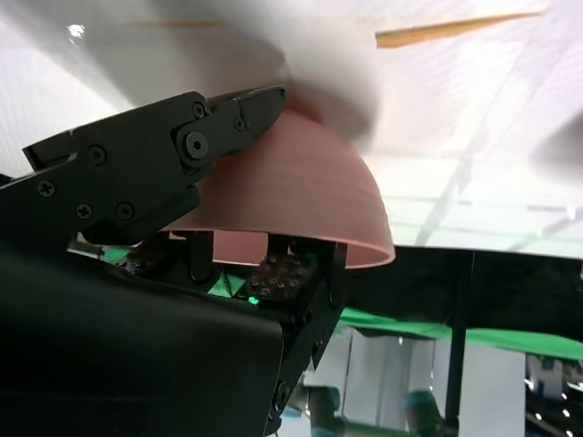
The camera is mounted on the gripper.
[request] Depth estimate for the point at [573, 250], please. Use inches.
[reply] 16.9 inches.
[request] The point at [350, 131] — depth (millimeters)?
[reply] 203 millimeters.
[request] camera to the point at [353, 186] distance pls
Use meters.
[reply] 0.137 meters.
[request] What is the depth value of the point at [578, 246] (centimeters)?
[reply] 41.0 centimeters.
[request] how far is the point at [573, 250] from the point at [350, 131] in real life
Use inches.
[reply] 14.6 inches.
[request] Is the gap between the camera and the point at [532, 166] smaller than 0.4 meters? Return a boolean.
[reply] True
